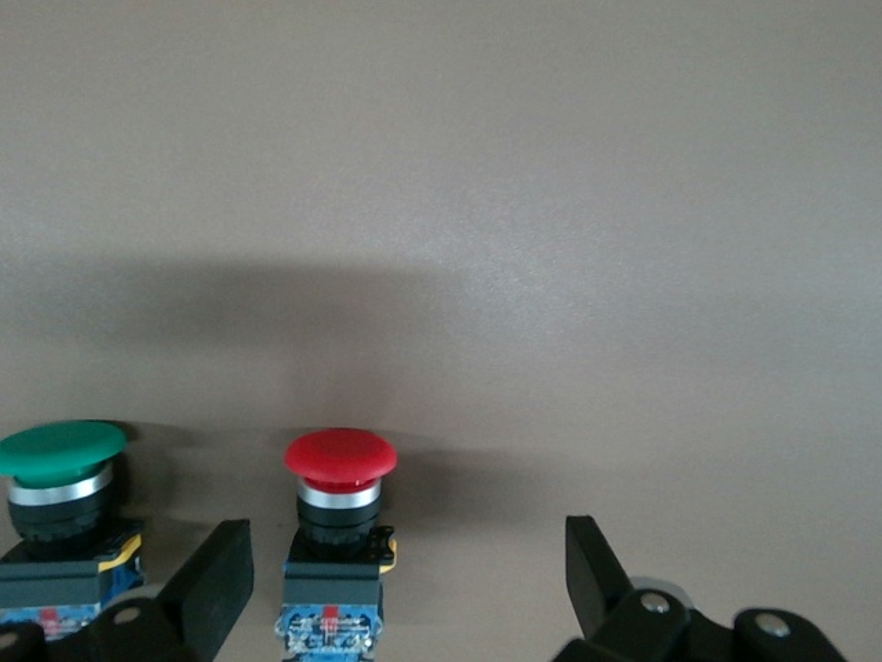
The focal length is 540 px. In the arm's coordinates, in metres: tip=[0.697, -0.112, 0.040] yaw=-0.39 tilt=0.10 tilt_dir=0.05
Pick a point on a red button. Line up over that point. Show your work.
Red button: pixel (345, 461)
Going straight down, the gripper lands at: (404, 474)
Error right in the picture ≈ -0.021 m
Error up in the picture ≈ 0.015 m
Picture right, in the arm's axes = (cos(yaw), sin(yaw)) = (cos(-0.39), sin(-0.39)) = (0.925, -0.380)
Picture up, in the arm's axes = (-sin(yaw), cos(yaw)) = (0.380, 0.925)
Move = error right × picture right + error up × picture up = -0.021 × (0.925, -0.380) + 0.015 × (0.380, 0.925) = (-0.014, 0.022) m
Goal = tip + move = (0.697, -0.112) + (-0.014, 0.022) = (0.683, -0.090) m
Distance to move = √((-0.014)² + 0.022²) = 0.026 m
Lined up before the move (within 0.02 m)? 0.026 ≥ 0.02, so no
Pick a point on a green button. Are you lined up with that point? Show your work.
Green button: pixel (57, 454)
Going straight down, the gripper lands at: (404, 474)
Error right in the picture ≈ -0.114 m
Error up in the picture ≈ 0.021 m
Picture right, in the arm's axes = (cos(yaw), sin(yaw)) = (cos(-0.39), sin(-0.39)) = (0.925, -0.380)
Picture up, in the arm's axes = (-sin(yaw), cos(yaw)) = (0.380, 0.925)
Move = error right × picture right + error up × picture up = -0.114 × (0.925, -0.380) + 0.021 × (0.380, 0.925) = (-0.097, 0.063) m
Goal = tip + move = (0.697, -0.112) + (-0.097, 0.063) = (0.600, -0.049) m
Distance to move = √((-0.097)² + 0.063²) = 0.116 m
Lined up (within 0.02 m)? 0.116 ≥ 0.02, so no
